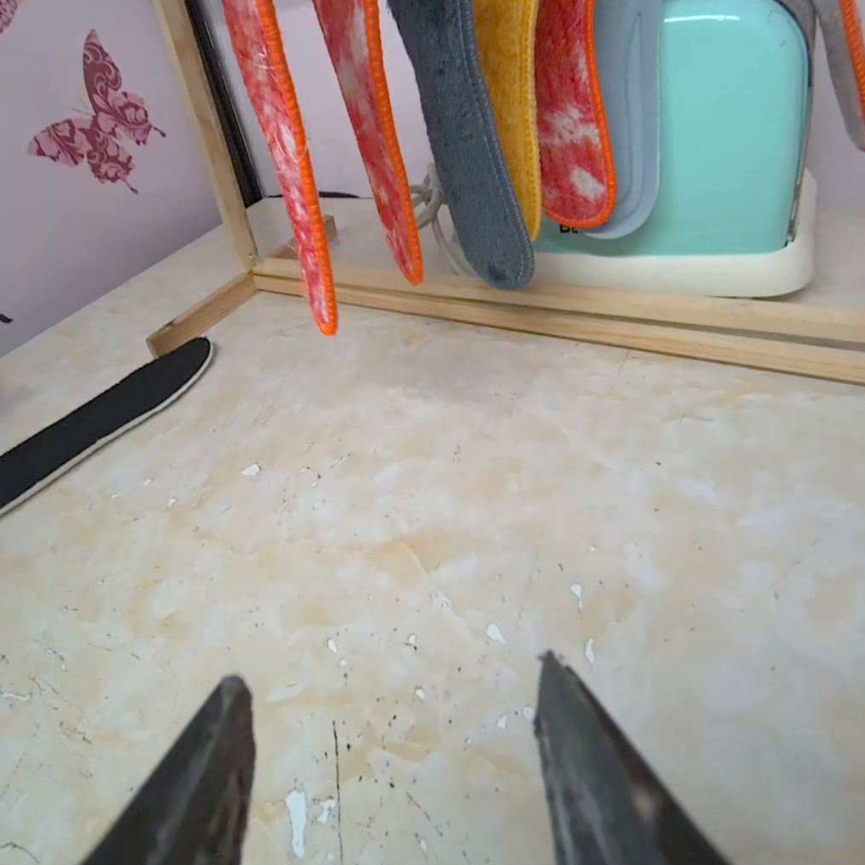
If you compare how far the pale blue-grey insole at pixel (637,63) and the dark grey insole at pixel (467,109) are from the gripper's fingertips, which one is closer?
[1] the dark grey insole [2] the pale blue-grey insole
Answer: 1
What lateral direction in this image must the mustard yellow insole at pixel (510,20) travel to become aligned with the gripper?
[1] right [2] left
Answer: 2
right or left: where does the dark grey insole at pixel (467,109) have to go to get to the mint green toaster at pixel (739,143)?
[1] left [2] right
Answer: 2
